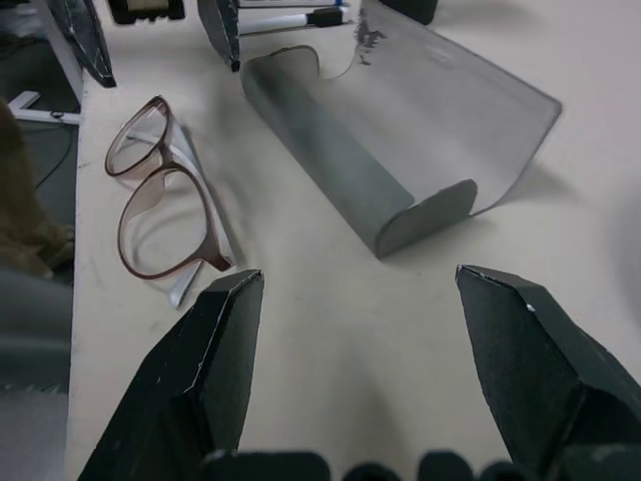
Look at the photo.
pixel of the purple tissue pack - not in view
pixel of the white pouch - not in frame
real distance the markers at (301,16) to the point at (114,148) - 20.1 cm
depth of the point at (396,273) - 17.4 cm
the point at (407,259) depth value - 17.9 cm
